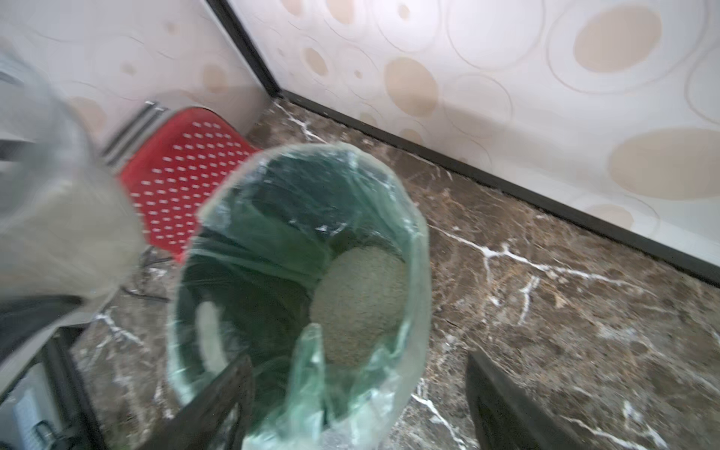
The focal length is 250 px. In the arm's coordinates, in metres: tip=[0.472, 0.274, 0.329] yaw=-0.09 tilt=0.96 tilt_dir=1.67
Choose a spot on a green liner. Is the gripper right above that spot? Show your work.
Green liner: at (419, 242)
Going straight down, the gripper lands at: (383, 366)
Error right in the image ~ 0.026 m
Error up in the image ~ 0.066 m
Image right, in the arm's axes = (cos(yaw), sin(yaw)) = (cos(-0.09), sin(-0.09)) = (0.996, -0.090)
Image up, in the arm's axes = (-sin(yaw), cos(yaw)) = (0.090, 0.996)
Move = error right * image right + error up * image up = 0.026 * (0.996, -0.090) + 0.066 * (0.090, 0.996) = (0.032, 0.063) m
Target = tip + move = (0.472, 0.274) + (0.032, 0.063) = (0.504, 0.337) m
Length of the move = sqrt(0.032**2 + 0.063**2) = 0.071 m
Lined up (within 0.02 m)? 0.071 >= 0.02, so no
